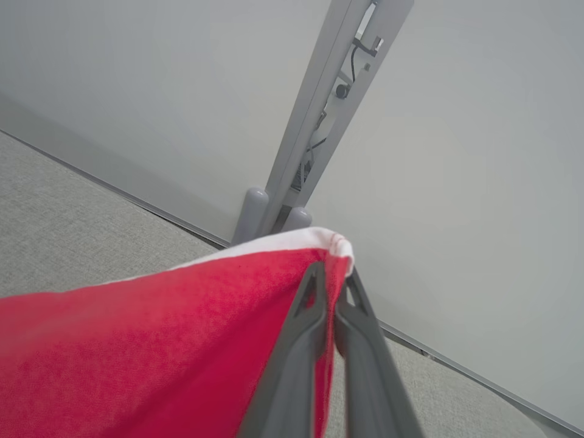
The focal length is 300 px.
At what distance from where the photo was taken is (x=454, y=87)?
318mm

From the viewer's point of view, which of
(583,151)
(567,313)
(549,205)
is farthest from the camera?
(567,313)

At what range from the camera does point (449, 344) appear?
531 mm

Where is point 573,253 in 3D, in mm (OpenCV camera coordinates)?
(365, 43, 343)

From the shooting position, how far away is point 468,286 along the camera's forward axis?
1.449ft

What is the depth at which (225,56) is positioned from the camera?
39.3 centimetres

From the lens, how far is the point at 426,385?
252mm

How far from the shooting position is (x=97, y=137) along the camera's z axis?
0.507 m

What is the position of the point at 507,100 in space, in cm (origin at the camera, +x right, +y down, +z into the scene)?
(22.6, -12.6, 30.0)

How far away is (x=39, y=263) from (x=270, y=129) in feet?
0.992

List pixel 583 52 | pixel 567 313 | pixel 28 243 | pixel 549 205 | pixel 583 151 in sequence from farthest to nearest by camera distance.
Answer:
pixel 567 313 → pixel 549 205 → pixel 583 151 → pixel 583 52 → pixel 28 243

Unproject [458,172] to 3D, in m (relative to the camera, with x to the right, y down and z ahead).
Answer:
(0.209, -0.059, 0.361)

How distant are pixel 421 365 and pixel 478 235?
218mm

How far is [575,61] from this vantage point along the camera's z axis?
258 mm

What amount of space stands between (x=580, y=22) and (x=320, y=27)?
24.5 cm

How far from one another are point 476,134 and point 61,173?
40.0 cm

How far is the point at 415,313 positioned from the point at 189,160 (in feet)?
1.524

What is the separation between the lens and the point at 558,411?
0.500m

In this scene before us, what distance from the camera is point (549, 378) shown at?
0.468 metres

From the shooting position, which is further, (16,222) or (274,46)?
(274,46)

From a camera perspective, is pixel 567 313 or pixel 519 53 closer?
pixel 519 53

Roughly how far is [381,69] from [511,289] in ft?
1.196

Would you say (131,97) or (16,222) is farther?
(131,97)
